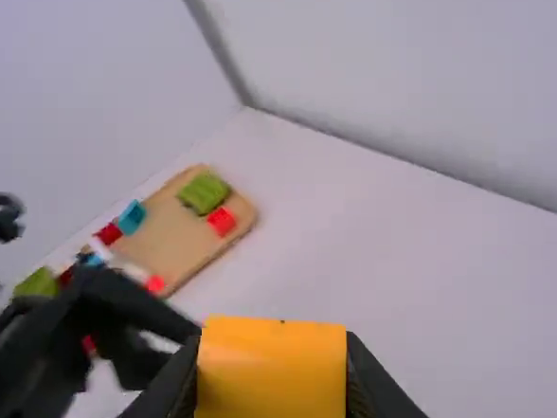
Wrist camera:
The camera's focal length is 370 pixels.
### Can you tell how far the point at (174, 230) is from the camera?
57.6 cm

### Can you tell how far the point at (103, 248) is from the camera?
61.1 cm

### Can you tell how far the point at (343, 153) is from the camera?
53.8 cm

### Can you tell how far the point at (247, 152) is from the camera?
67.1 cm

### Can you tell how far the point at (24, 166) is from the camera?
66.7 cm

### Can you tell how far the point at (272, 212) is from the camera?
50.6 cm

